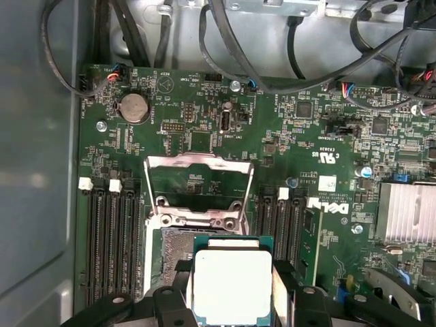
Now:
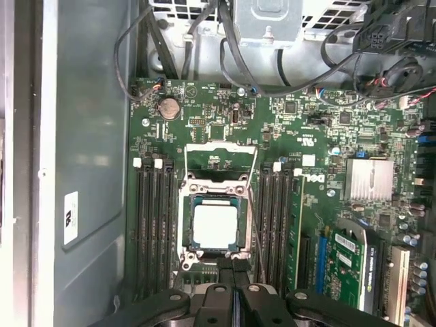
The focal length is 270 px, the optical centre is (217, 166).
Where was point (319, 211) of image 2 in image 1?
[339, 253]
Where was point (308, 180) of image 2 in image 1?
[326, 210]
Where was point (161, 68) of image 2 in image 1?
[126, 52]
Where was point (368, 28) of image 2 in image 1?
out of view
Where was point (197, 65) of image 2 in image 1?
[177, 48]
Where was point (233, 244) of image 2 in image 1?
hidden
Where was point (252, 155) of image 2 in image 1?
[246, 175]
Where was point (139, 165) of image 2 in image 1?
[88, 188]
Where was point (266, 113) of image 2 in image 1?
[270, 117]
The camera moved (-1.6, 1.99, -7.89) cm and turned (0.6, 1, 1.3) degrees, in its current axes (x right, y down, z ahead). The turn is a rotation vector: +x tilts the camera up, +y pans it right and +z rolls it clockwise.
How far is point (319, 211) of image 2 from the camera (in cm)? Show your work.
Same point in image 1: (339, 253)
Lens distortion: small
Corrected for the turn = (339, 253) rotated by (-0.6, -1, -1.3) degrees = (336, 253)
Shift in y = 253 - 211 = 42 px
Pixels from centre = 253 - 166 = 87 px
Depth = (focal length × move down - pixels from centre × move ahead) / shift = (270 × 1.99 - 87 × (-7.89)) / 42 = (537.3 - (-686.43)) / 42 = 1223.73 / 42 = 29.1 cm
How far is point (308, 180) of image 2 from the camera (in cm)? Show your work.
Same point in image 1: (326, 210)
Lens distortion: small
Corrected for the turn = (326, 210) rotated by (-0.6, -1, -1.3) degrees = (322, 210)
Shift in y = 210 - 180 = 30 px
Pixels from centre = 210 - 166 = 44 px
Depth = (focal length × move down - pixels from centre × move ahead) / shift = (270 × 1.99 - 44 × (-7.89)) / 30 = (537.3 - (-347.16)) / 30 = 884.46 / 30 = 29.5 cm
